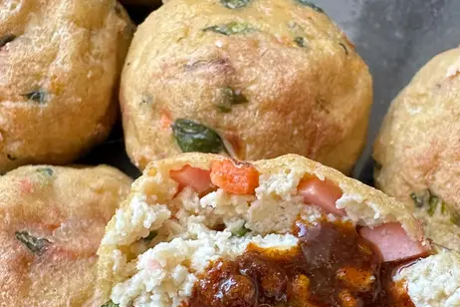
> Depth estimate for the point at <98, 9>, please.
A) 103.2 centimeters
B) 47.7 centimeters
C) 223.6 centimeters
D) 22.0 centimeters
D) 22.0 centimeters
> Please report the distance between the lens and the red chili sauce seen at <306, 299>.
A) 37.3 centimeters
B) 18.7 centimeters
B) 18.7 centimeters
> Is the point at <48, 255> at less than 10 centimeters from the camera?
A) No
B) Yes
A) No
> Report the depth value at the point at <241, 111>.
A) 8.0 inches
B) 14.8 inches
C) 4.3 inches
A) 8.0 inches
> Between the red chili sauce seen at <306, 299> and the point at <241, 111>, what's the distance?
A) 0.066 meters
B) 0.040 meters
B) 0.040 meters
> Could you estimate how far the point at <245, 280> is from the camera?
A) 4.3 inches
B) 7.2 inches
B) 7.2 inches
